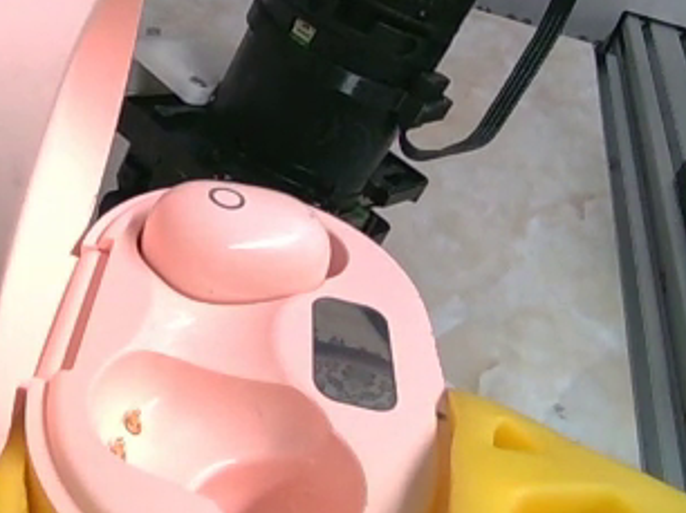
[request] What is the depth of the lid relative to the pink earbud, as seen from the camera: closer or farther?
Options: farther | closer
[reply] closer
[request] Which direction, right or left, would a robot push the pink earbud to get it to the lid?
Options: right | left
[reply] left
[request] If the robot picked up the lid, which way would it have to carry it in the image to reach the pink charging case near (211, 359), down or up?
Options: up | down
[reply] down
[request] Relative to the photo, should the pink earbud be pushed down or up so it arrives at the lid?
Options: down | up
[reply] up
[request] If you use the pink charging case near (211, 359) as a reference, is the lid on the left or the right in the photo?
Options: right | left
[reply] left
